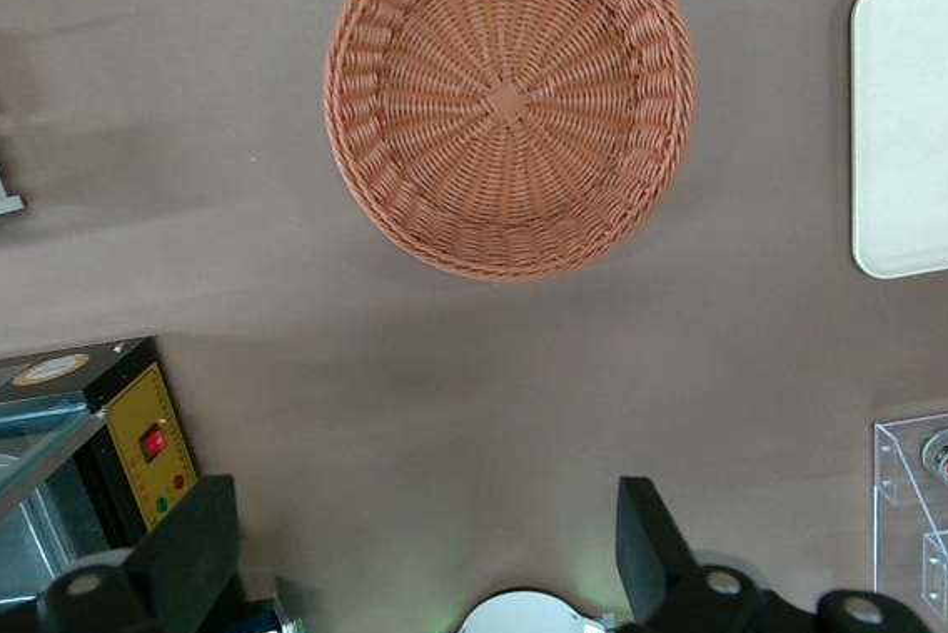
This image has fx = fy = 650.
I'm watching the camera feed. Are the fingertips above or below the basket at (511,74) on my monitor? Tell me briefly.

In the photo, the fingertips are below the basket at (511,74).

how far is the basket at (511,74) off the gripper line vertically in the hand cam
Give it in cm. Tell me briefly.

Shift 15.8 cm up to line up.

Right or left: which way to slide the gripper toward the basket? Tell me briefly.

Right.

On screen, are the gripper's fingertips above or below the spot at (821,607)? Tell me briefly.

The gripper's fingertips appear above the spot at (821,607) in the picture.

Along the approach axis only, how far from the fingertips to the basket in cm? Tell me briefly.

Estimated 41.0 cm.

